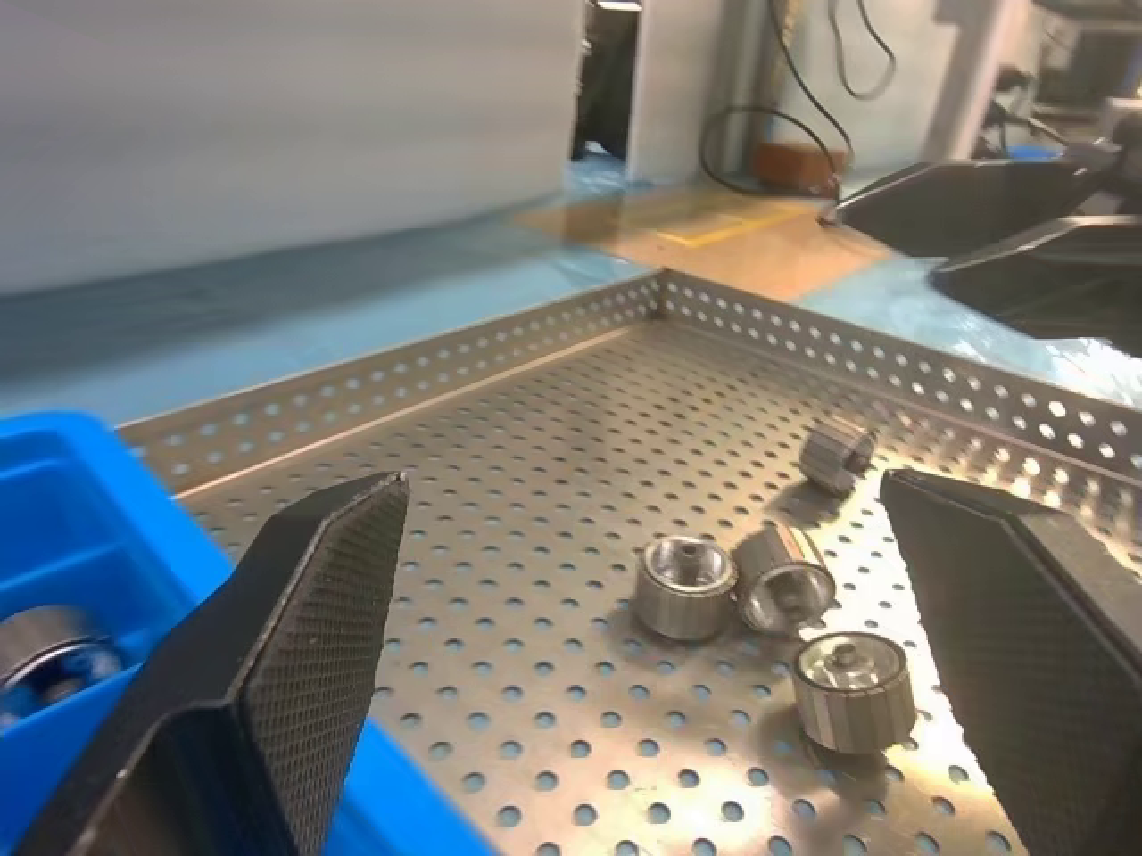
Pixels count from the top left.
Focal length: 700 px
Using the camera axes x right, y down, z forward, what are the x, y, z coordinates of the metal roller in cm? [4.0, 5.4, 24.6]
